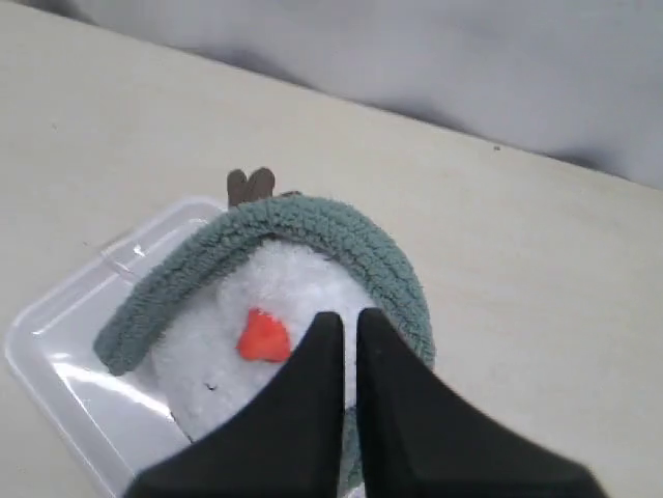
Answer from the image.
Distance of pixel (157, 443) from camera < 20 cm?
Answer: No
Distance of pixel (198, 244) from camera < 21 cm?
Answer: No
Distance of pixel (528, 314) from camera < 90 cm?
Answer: Yes
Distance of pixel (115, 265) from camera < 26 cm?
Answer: No
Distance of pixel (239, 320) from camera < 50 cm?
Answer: Yes
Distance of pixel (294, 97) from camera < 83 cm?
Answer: Yes
